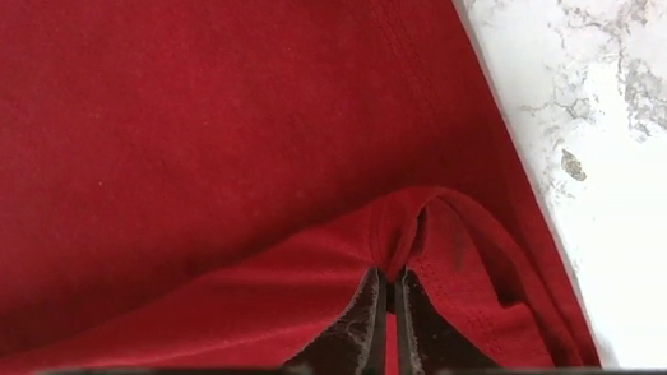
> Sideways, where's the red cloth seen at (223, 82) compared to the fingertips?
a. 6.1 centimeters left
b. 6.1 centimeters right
a.
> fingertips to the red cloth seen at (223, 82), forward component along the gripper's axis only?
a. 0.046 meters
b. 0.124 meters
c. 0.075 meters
c.
